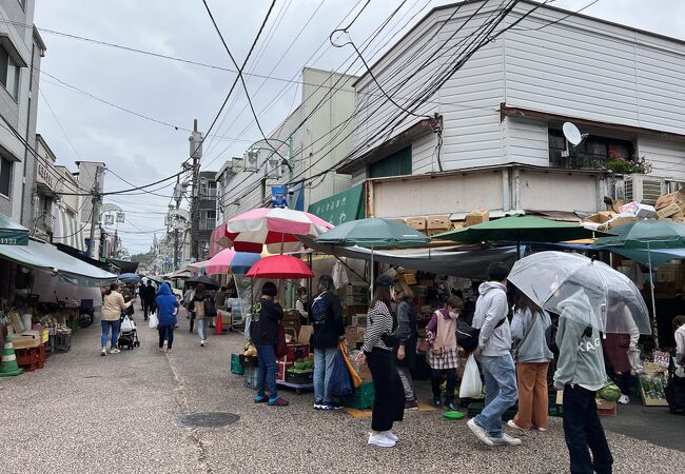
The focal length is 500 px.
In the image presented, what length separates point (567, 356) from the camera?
4059mm

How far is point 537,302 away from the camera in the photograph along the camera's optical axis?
14.7 feet

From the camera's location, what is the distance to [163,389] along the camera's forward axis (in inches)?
320

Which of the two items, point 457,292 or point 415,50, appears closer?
point 457,292

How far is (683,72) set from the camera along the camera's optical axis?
14.2 m

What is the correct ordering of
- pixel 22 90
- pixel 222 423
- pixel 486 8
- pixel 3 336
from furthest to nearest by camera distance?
pixel 22 90
pixel 486 8
pixel 3 336
pixel 222 423

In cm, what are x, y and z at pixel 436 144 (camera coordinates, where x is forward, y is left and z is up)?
(1262, -239, 234)

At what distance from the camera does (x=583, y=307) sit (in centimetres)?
417

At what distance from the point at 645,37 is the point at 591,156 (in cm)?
399

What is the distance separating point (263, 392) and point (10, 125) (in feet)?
41.1

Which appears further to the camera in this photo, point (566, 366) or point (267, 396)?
point (267, 396)

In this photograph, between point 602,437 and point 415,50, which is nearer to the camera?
point 602,437

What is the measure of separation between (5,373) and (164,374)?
2.81m

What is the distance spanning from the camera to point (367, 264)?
12.3 meters

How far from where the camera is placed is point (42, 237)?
62.2ft

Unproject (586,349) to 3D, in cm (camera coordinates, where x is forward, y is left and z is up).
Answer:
(407, -199, -92)

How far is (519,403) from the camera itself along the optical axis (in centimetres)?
601

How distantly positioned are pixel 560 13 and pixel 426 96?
394cm

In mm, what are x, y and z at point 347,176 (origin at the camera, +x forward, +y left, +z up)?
(17953, -171, 2186)

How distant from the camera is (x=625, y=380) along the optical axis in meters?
7.81

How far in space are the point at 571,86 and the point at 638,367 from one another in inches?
318

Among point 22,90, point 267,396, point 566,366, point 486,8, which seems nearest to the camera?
point 566,366

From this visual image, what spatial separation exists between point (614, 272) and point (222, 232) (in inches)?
280
